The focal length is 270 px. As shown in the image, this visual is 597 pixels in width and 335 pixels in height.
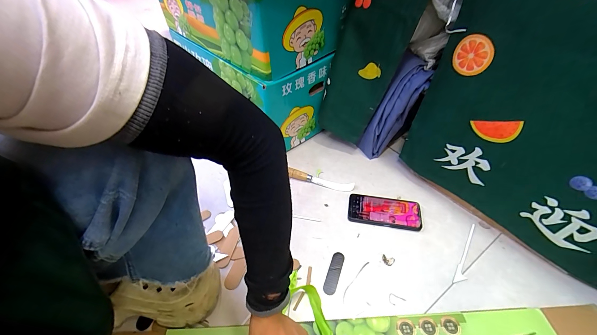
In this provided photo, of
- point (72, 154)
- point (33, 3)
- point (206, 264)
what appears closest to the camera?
point (33, 3)

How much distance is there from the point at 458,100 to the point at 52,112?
0.595m

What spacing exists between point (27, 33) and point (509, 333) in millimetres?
688

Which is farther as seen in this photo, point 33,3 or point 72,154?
point 72,154

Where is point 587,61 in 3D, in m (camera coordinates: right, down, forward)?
(0.406, -0.149, 0.373)

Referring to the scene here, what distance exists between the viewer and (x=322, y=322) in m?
0.469

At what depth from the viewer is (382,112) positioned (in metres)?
0.673

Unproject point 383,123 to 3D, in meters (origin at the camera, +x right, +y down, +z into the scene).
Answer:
(0.222, -0.115, 0.692)

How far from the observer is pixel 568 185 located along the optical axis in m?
0.442

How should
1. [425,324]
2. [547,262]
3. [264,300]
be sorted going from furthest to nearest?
[547,262]
[425,324]
[264,300]

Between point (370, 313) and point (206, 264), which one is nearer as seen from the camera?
point (206, 264)

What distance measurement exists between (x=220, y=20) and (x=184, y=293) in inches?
22.40

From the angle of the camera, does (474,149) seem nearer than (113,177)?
No

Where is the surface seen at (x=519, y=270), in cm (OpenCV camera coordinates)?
(44.4, 20.6, 53.4)

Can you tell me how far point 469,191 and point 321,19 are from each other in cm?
51.4

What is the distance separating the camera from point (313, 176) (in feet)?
2.296

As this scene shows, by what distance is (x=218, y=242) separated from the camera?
0.585m

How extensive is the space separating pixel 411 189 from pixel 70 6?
68.9 centimetres

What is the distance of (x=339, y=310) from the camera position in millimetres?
487

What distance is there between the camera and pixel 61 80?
145 millimetres

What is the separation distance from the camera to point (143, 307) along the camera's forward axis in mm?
435

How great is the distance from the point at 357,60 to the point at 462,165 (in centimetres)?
34.0

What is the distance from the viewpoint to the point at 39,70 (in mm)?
137
